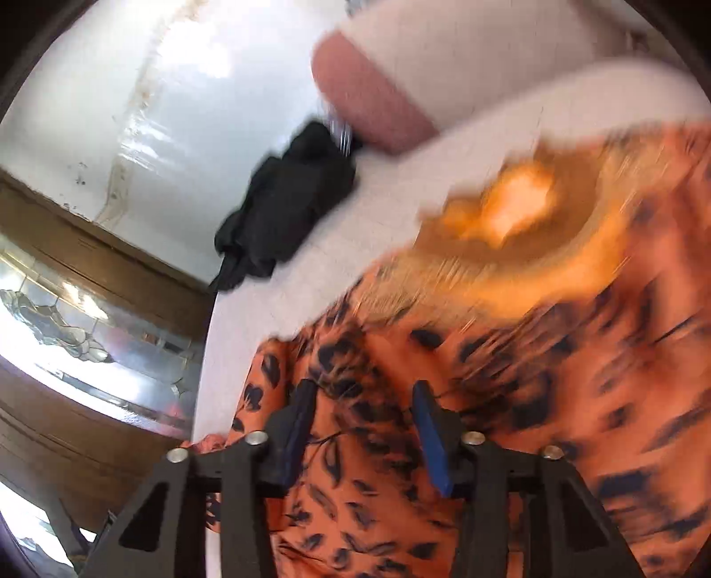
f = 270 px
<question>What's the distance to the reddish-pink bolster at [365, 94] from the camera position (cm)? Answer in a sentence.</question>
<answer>The z-distance from the camera to the reddish-pink bolster at [365, 94] is 30.3 cm.</answer>
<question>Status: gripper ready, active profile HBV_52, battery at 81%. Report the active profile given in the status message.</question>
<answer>The active profile is HBV_52.</answer>
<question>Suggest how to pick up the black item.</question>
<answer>Pinch a fold and lift gently.</answer>
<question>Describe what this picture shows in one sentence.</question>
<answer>A dark two-fingered gripper is held over rumpled orange fabric with a dark leaf pattern on a pale surface, with a bunched black cloth and a rounded pinkish item farther back and a decorative glass panel in a wooden frame at the left.</answer>
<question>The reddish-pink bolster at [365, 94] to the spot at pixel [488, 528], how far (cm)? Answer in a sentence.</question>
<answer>The vector from the reddish-pink bolster at [365, 94] to the spot at pixel [488, 528] has a length of 45.1 cm.</answer>
